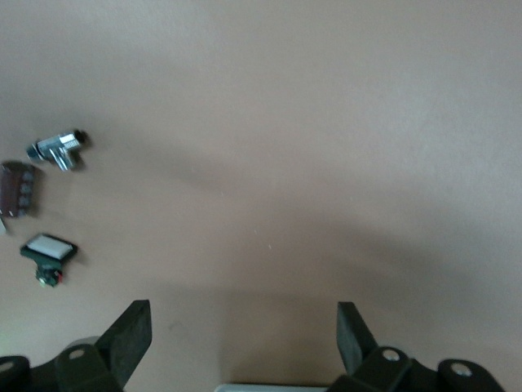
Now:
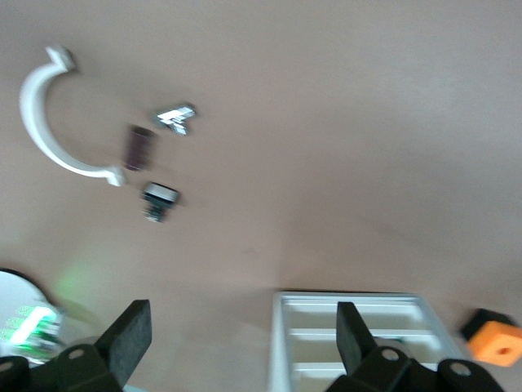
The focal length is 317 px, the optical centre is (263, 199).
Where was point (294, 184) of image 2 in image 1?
[224, 235]
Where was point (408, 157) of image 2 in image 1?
[375, 194]
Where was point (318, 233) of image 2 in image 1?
[265, 302]
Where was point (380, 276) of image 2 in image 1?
hidden
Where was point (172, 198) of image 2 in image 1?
[62, 254]
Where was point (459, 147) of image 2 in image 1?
[444, 179]
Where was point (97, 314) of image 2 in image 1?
out of view
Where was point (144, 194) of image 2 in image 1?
[24, 250]
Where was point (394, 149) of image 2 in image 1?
[354, 185]
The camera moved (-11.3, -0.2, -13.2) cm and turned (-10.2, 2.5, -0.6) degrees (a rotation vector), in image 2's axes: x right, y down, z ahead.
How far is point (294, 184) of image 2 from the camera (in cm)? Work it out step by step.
Match in image 1: (224, 235)
Lens distortion: small
Corrected for the turn = (224, 235) rotated by (10.2, -2.5, 0.6) degrees = (210, 178)
Disparity in x = 210 - 294 = -84 px
Pixels from centre = 210 - 263 = -53 px
Depth = (focal length · move right - pixels from centre · move ahead) / disparity = (317 · (-11.3) - (-53) · (-13.2)) / (-84) = (-3582.1 - 699.6) / (-84) = -4281.7 / (-84) = 51.0 cm
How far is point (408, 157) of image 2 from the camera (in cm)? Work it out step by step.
Match in image 1: (375, 194)
Lens distortion: small
Corrected for the turn = (375, 194) rotated by (10.2, -2.5, 0.6) degrees = (362, 138)
Disparity in x = 362 - 408 = -46 px
Pixels from centre = 362 - 263 = 99 px
Depth = (focal length · move right - pixels from centre · move ahead) / disparity = (317 · (-11.3) - 99 · (-13.2)) / (-46) = (-3582.1 - (-1306.8)) / (-46) = -2275.3 / (-46) = 49.5 cm
